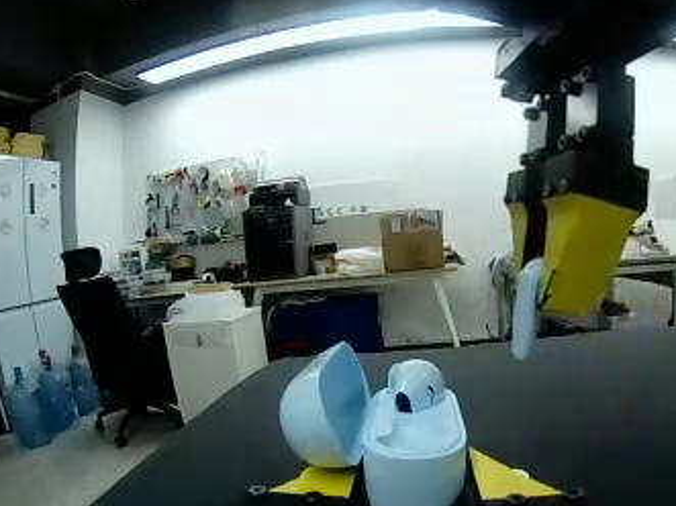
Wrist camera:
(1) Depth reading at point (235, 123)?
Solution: 3.34 meters
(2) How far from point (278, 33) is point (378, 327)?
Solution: 2.20 meters
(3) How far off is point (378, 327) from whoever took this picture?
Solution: 2.99 meters
